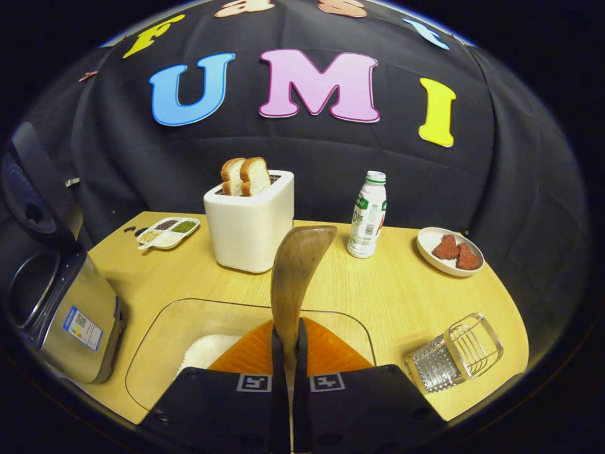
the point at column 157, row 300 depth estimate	26.9 cm.
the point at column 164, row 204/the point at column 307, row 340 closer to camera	The point at column 307, row 340.
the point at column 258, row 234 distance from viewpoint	32.5 cm.
